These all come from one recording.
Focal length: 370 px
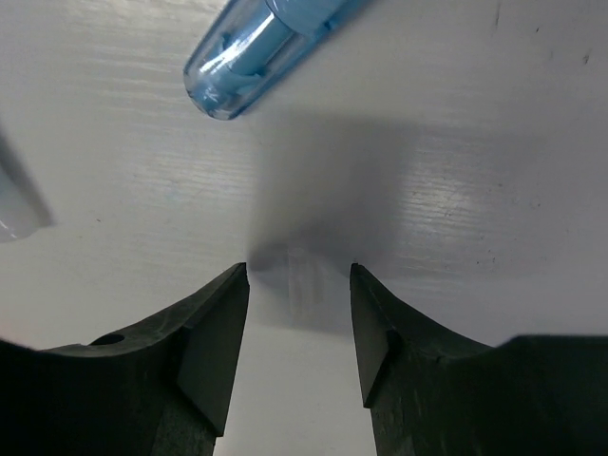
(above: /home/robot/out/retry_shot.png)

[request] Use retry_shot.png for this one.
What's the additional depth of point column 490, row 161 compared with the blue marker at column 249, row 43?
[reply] About 2.3 cm
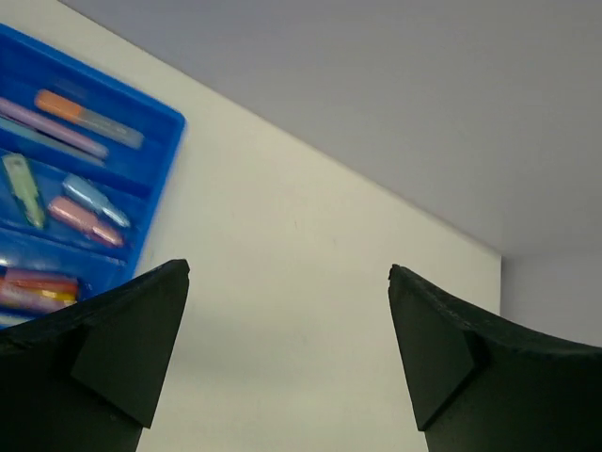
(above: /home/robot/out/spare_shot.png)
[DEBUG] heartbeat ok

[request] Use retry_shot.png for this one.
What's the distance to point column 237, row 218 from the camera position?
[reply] About 14.1 cm
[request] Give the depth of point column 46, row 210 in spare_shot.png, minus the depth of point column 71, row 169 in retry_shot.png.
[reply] 26.6 cm
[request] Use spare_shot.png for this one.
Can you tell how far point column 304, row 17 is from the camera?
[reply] About 41.3 cm
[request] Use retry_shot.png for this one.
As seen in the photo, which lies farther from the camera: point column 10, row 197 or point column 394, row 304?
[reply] Point column 10, row 197
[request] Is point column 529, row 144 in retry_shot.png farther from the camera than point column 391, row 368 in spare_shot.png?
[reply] No
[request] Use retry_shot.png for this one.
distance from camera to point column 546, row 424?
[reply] About 3.0 cm
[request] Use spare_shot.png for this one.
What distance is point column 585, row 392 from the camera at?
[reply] About 5.0 cm
